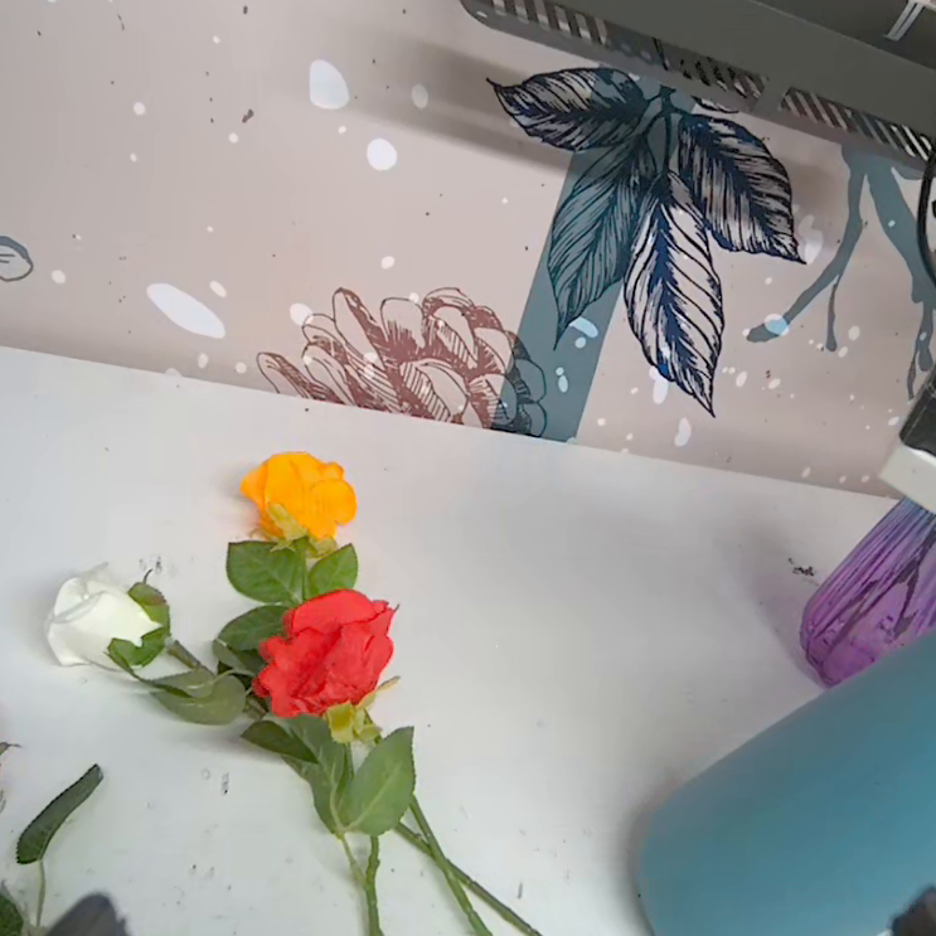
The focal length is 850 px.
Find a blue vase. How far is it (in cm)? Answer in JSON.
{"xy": [893, 787], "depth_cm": 34.1}
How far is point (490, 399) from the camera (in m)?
0.80
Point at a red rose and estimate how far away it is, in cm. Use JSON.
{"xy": [330, 656], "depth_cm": 43.1}
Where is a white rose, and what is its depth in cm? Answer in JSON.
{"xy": [96, 614], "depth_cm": 44.3}
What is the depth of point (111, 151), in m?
0.62
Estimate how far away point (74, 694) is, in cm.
44.4
